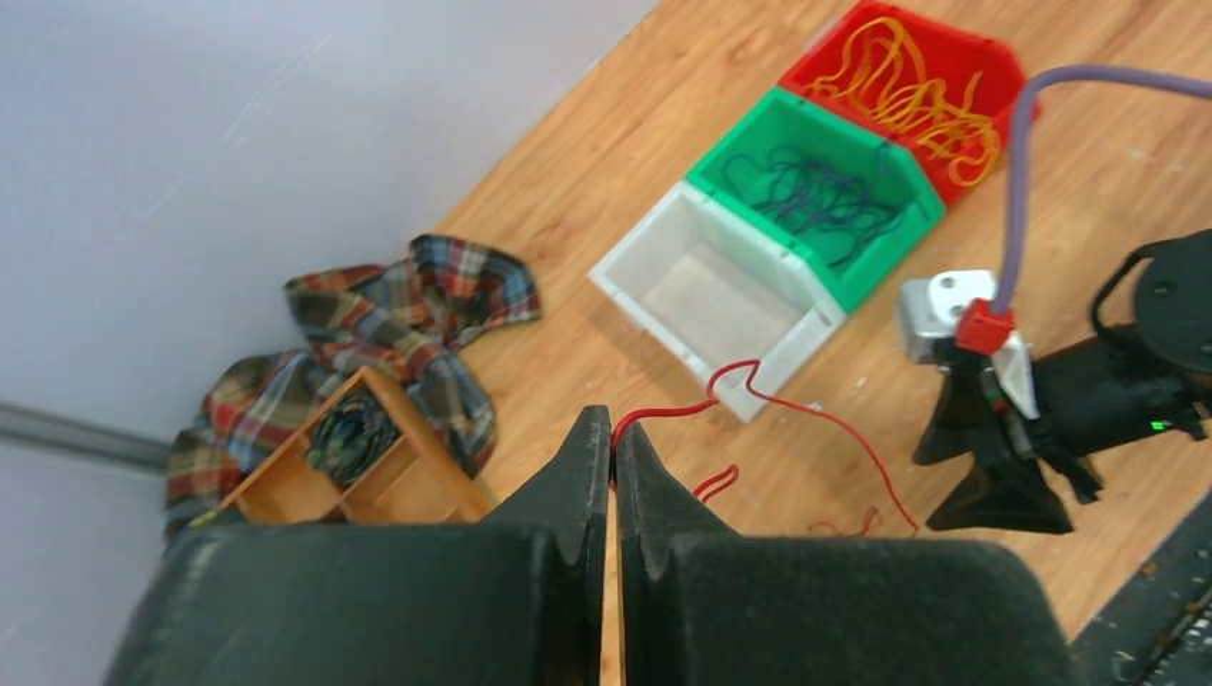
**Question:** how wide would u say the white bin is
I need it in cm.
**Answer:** 12.1 centimetres

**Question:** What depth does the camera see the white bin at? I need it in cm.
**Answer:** 58.9 centimetres

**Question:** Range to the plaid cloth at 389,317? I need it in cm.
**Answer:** 65.1 centimetres

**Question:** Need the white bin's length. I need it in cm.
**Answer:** 18.4 centimetres

